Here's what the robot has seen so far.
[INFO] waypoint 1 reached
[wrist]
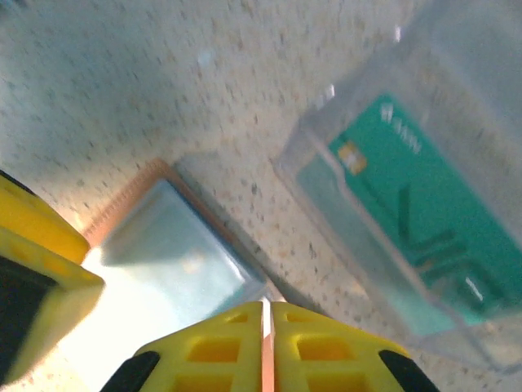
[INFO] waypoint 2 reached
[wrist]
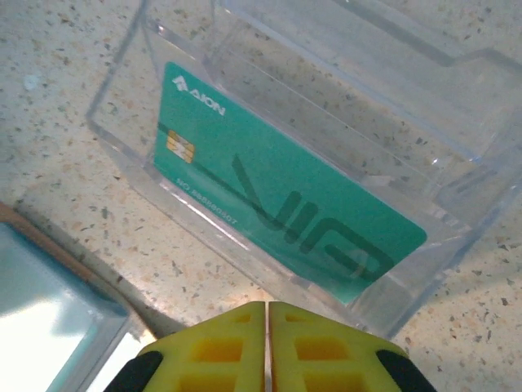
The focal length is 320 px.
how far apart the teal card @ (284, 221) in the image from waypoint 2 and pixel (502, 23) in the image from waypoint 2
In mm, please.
114 mm.
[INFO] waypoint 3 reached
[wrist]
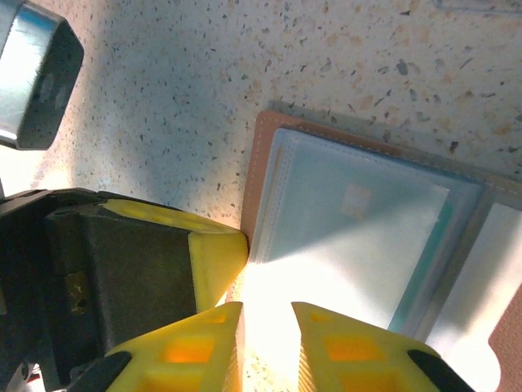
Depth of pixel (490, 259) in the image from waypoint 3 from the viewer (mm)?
85 mm.
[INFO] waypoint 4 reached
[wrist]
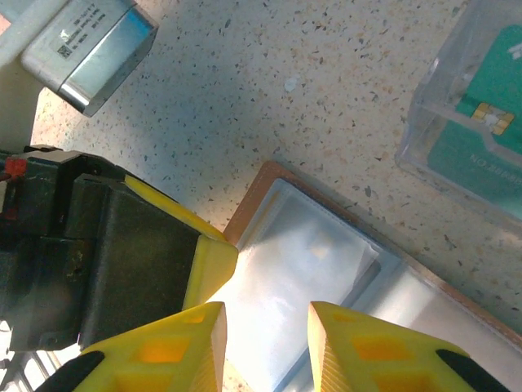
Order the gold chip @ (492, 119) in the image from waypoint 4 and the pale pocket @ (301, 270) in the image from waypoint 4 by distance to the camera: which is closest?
The gold chip.
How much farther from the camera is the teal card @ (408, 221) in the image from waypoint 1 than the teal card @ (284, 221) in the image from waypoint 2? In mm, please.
23 mm.
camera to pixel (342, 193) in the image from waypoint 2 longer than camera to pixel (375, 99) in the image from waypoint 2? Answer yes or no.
No.
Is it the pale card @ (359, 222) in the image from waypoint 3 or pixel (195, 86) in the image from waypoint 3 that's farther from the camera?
Pixel (195, 86) in the image from waypoint 3.
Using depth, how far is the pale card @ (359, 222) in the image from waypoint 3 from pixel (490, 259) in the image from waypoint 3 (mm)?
36 mm.
